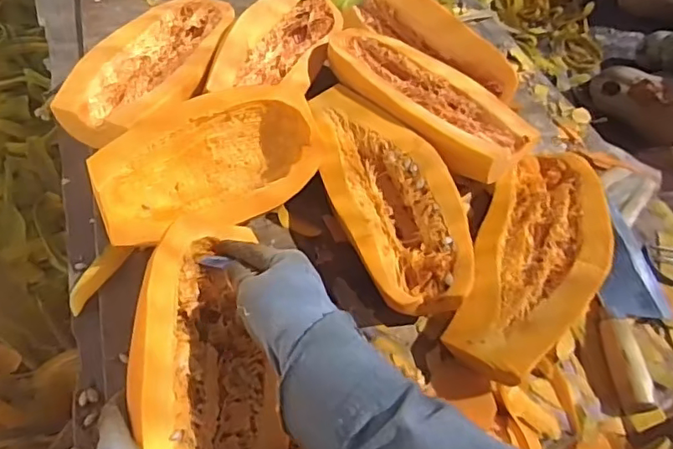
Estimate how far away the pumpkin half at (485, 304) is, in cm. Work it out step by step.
Endpoints: (578, 155), (491, 378)
Physical size ≈ 25.1 cm
Apparent size = sqrt((578 - 491)^2 + (378 - 155)^2) = 239 px
Focal length ≈ 550 px
Depth = focal length * physical size / apparent size = 550 * 25.1 / 239 = 57.8 cm
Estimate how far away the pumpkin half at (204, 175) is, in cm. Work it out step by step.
Endpoints: (95, 200), (317, 126)
Physical size ≈ 24.7 cm
Apparent size = sqrt((317 - 95)^2 + (200 - 126)^2) = 234 px
Depth = focal length * physical size / apparent size = 550 * 24.7 / 234 = 58.1 cm
